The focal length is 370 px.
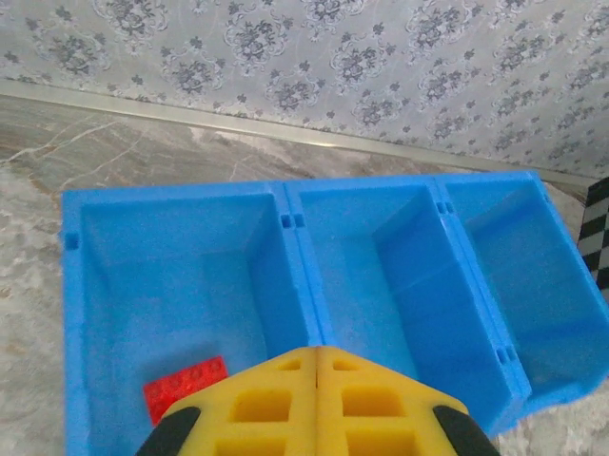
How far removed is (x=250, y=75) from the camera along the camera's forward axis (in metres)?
0.418

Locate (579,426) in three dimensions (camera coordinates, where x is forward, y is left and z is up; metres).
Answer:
(0.430, -0.315, -0.230)

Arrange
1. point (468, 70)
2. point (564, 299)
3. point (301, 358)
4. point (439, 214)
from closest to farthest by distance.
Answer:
point (301, 358) → point (439, 214) → point (564, 299) → point (468, 70)

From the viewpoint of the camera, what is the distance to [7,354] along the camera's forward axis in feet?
0.931

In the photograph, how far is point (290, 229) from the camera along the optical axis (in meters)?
0.284

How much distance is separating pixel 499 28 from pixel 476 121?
14.6cm

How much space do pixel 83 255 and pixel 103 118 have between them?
0.738ft

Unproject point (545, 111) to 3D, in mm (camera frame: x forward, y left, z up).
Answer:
(511, -327, 162)

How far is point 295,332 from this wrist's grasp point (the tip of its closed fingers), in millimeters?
188

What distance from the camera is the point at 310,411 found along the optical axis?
0.062 metres

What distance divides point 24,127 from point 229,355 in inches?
11.77

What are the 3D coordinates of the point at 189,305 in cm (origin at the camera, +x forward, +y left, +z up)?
(34.0, 10.9, -7.0)

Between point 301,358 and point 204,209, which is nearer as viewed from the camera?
point 301,358

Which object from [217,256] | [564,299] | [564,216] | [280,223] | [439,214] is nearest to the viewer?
[280,223]

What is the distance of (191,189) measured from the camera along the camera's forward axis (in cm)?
26.7

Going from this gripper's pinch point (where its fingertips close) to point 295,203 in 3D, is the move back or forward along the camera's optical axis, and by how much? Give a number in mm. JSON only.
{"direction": "forward", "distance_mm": 201}

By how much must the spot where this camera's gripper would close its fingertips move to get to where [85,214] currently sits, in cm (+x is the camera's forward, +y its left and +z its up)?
(15.3, 15.0, 4.5)

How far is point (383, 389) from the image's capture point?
69 millimetres

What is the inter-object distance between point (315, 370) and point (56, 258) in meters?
0.332

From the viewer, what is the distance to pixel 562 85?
1.537 feet

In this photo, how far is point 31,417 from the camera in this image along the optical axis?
0.273 meters

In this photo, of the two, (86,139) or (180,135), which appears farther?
(180,135)

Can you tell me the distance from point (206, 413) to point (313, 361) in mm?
26

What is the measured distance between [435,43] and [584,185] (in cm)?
45.7

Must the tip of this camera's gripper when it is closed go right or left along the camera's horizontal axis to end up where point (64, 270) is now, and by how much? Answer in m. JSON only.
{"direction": "left", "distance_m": 0.148}

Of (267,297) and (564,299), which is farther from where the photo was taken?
(564,299)

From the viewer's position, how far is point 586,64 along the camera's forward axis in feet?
1.446
